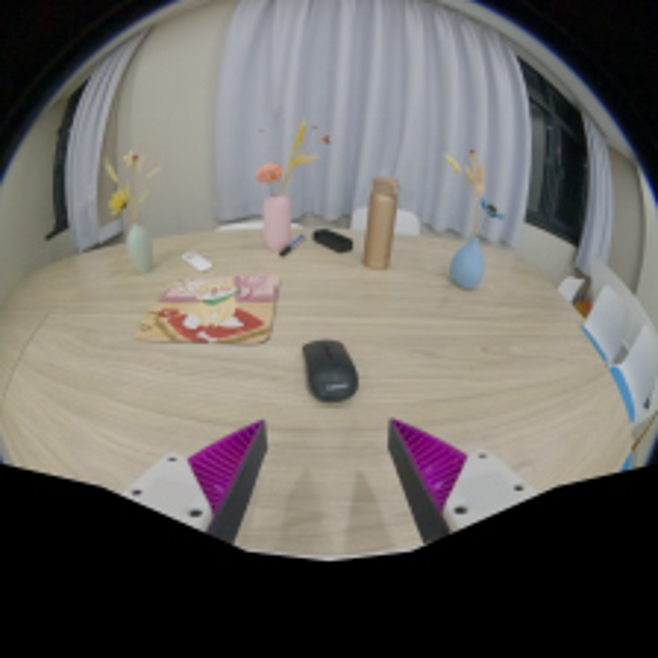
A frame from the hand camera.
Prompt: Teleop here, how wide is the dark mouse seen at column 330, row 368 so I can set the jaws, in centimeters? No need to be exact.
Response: ~5 cm

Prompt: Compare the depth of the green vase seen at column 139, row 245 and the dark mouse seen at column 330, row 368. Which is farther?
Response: The green vase

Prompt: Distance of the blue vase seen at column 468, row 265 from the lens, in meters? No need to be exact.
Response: ~0.51 m

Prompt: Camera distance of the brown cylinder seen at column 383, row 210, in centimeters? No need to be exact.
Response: ~50 cm

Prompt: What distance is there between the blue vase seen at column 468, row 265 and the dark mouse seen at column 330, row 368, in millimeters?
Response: ~420 mm

